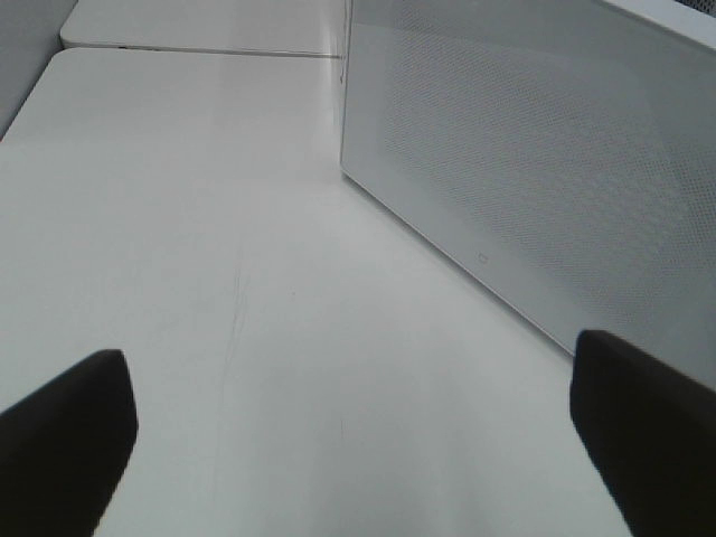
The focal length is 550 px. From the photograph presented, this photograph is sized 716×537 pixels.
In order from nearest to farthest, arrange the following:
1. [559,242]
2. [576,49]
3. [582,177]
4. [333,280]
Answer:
[576,49], [582,177], [559,242], [333,280]

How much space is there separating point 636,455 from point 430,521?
0.919ft

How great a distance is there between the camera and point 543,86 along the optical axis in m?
0.333

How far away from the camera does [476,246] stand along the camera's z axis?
0.453 metres

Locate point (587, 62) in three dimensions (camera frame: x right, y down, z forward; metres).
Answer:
(0.127, -0.100, 0.305)

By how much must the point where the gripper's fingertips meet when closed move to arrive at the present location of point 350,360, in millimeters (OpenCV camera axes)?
(-4, 57, 299)

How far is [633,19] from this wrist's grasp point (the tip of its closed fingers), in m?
0.253

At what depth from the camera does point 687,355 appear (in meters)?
0.342

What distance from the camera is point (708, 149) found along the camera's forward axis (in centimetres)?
27.8

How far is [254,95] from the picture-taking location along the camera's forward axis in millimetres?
659

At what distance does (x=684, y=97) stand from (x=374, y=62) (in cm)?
23.5

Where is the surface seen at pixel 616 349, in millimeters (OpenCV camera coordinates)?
(50, 20, 107)

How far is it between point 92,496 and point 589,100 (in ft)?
1.003

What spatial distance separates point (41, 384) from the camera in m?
0.393

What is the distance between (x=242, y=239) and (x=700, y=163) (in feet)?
1.161

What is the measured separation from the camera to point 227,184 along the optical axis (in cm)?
55.0

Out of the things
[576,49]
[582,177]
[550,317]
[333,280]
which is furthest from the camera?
[333,280]

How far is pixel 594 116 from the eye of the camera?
317mm

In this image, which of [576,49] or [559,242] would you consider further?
[559,242]

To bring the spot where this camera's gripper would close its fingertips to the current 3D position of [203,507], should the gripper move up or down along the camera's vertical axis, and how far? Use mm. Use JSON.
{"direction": "down", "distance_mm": 131}

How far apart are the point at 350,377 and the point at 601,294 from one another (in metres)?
0.185

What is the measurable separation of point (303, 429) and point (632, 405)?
12.23 inches

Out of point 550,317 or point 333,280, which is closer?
point 550,317

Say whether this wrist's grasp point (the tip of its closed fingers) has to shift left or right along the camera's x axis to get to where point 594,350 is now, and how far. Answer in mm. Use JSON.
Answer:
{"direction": "right", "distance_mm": 48}

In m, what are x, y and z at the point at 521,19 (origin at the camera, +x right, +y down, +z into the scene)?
(0.096, -0.130, 0.323)

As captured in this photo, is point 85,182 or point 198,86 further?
point 198,86

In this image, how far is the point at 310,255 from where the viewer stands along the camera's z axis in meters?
0.490
